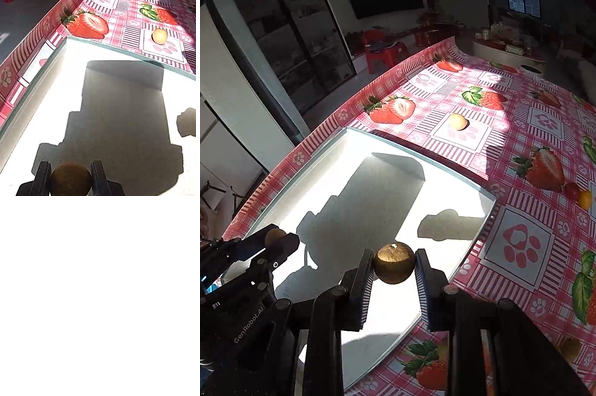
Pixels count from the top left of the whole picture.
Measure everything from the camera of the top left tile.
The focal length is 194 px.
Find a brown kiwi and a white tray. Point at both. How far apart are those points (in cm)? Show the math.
Brown kiwi: pixel (69, 188), depth ≈ 10.5 cm
White tray: pixel (131, 103), depth ≈ 18.8 cm
Offset in the image plane ≈ 8.2 cm
Depth offset = 18.8 - 10.5 = 8.3 cm
Straight-line distance = sqrt(offset in the image plane^2 + depth offset^2) = sqrt(8.2^2 + 8.3^2) = 11.7 cm
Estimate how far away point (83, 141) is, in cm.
16.5
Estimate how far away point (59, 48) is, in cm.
18.8
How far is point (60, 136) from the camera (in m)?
0.168
